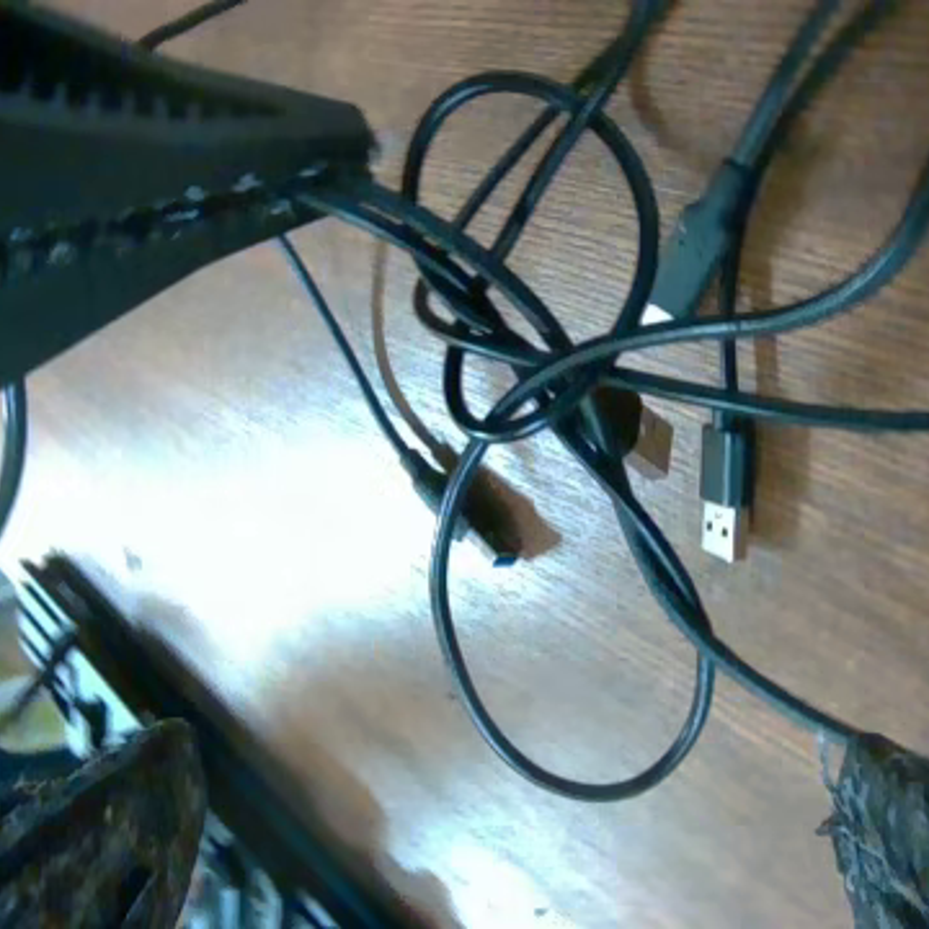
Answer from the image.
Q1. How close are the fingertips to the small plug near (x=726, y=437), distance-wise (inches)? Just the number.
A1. 4.3

